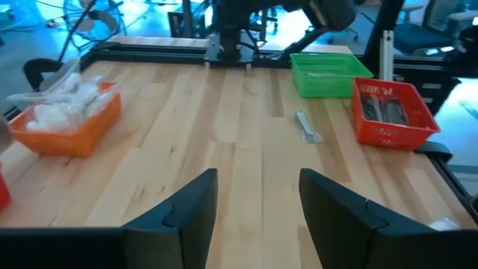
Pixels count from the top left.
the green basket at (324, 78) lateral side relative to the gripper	Right
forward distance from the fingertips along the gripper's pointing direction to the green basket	16 inches
